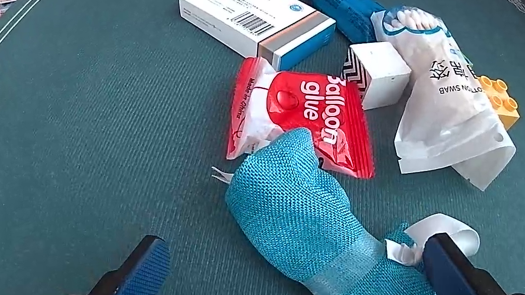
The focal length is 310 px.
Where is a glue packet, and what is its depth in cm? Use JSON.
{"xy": [271, 103], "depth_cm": 14.7}
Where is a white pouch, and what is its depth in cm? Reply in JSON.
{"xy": [448, 126], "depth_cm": 15.1}
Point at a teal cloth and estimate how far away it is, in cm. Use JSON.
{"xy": [291, 210], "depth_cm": 10.7}
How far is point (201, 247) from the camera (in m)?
0.13
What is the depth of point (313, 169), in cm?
11.5
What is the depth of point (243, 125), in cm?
13.9
